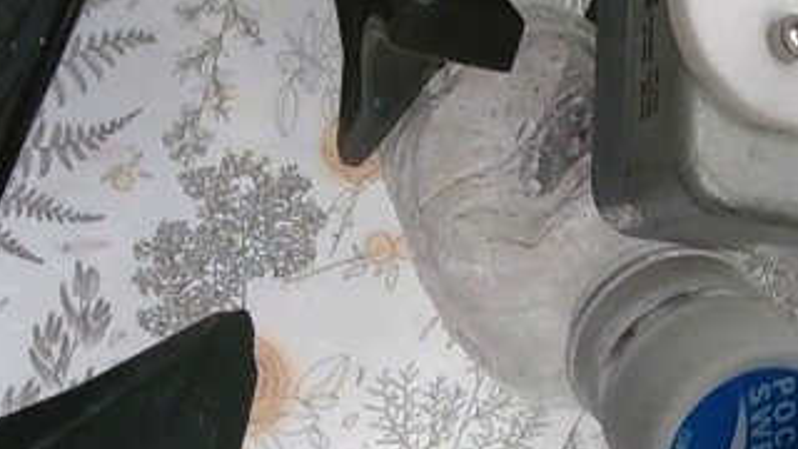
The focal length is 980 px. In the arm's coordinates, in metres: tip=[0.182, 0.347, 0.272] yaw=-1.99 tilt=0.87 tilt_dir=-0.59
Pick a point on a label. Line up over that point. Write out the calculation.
Label: pixel (751, 447)
Going straight down, the gripper lands at: (522, 327)
Error right in the image ≈ 0.024 m
Error up in the image ≈ -0.011 m
Image right, in the arm's axes = (cos(yaw), sin(yaw)) = (cos(-1.99), sin(-1.99)) = (-0.407, -0.913)
Image up, in the arm's axes = (-sin(yaw), cos(yaw)) = (0.913, -0.407)
Move = error right * image right + error up * image up = 0.024 * (-0.407, -0.913) + (-0.011) * (0.913, -0.407) = (-0.020, -0.017) m
Target = tip + move = (0.182, 0.347) + (-0.020, -0.017) = (0.162, 0.330) m
Distance to move = sqrt((-0.020)^2 + (-0.017)^2) = 0.026 m
Lined up already (within 0.02 m)? 0.026 >= 0.02, so no
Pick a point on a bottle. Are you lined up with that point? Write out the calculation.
Bottle: pixel (719, 407)
Going straight down, the gripper lands at: (522, 327)
Error right in the image ≈ 0.019 m
Error up in the image ≈ -0.005 m
Image right, in the arm's axes = (cos(yaw), sin(yaw)) = (cos(-1.99), sin(-1.99)) = (-0.407, -0.913)
Image up, in the arm's axes = (-sin(yaw), cos(yaw)) = (0.913, -0.407)
Move = error right * image right + error up * image up = 0.019 * (-0.407, -0.913) + (-0.005) * (0.913, -0.407) = (-0.012, -0.015) m
Target = tip + move = (0.182, 0.347) + (-0.012, -0.015) = (0.170, 0.332) m
Distance to move = sqrt((-0.012)^2 + (-0.015)^2) = 0.019 m
Lined up (within 0.02 m)? 0.019 < 0.02, so yes
